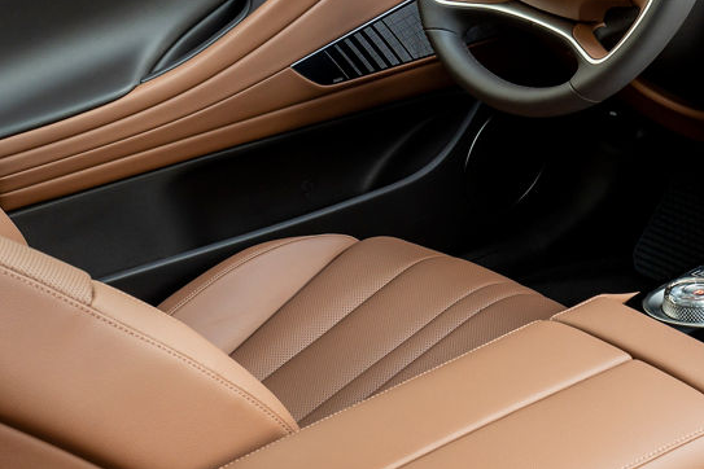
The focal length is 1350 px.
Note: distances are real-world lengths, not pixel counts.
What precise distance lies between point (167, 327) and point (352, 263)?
72 centimetres

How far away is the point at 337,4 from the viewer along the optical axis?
221 centimetres

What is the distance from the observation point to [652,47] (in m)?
1.53

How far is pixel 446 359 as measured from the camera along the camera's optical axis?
1.64 m

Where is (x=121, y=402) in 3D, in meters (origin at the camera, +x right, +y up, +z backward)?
(-0.18, -0.13, -1.10)

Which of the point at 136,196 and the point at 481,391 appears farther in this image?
the point at 136,196

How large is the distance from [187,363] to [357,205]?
120 centimetres

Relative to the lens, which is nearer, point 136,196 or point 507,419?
point 507,419

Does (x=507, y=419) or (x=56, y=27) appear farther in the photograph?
(x=56, y=27)

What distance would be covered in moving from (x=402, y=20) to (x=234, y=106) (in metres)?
0.32

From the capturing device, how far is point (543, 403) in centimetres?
121

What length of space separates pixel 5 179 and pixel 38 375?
40.9 inches

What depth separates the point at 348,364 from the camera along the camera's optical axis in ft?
5.41

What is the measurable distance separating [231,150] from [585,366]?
106 centimetres

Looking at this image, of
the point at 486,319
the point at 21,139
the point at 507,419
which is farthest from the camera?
the point at 21,139

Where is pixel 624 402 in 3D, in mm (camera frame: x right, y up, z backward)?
(244, -151, -1201)

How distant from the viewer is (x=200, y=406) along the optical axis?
115 cm

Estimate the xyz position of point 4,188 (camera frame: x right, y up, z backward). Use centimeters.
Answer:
(-51, 7, -206)

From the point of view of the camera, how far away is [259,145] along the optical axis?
2.23m

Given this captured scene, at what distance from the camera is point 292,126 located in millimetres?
2236

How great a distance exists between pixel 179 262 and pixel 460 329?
650 millimetres

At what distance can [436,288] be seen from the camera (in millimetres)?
1755

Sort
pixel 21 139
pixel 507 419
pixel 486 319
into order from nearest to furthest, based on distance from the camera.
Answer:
1. pixel 507 419
2. pixel 486 319
3. pixel 21 139
